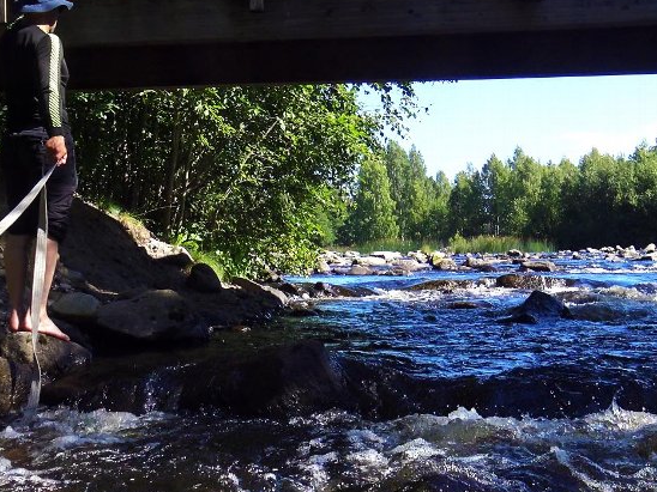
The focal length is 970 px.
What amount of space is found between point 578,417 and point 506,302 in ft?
33.8

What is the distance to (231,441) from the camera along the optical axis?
6455mm

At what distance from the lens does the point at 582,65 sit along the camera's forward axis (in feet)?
35.6

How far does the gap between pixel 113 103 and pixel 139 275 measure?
10.6 ft

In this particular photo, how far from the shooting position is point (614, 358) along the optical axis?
9.48m

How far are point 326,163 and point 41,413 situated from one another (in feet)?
37.1

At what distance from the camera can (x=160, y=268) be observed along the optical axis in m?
14.1

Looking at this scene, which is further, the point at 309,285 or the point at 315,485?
the point at 309,285

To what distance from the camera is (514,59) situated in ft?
35.9

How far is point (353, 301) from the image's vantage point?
1808 cm

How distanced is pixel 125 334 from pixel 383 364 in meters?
2.84

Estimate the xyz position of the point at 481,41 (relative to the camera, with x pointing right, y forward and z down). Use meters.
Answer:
(1.67, 10.58, -2.24)

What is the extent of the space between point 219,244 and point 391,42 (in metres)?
7.48

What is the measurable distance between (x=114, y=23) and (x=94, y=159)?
6529mm

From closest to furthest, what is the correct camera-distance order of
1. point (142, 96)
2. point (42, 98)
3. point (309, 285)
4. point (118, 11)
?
point (42, 98)
point (118, 11)
point (142, 96)
point (309, 285)

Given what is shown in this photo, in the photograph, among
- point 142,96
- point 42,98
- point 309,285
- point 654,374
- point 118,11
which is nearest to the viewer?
point 42,98

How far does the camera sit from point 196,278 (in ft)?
46.3

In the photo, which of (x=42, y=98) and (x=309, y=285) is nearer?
(x=42, y=98)

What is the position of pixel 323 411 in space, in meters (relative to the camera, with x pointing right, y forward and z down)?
(-0.04, 7.15, 1.22)

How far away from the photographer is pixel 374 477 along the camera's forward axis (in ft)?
17.9

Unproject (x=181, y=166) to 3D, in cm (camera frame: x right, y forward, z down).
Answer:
(-264, 1739, -142)

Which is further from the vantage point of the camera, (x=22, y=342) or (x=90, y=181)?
(x=90, y=181)

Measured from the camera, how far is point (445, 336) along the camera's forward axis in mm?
11922
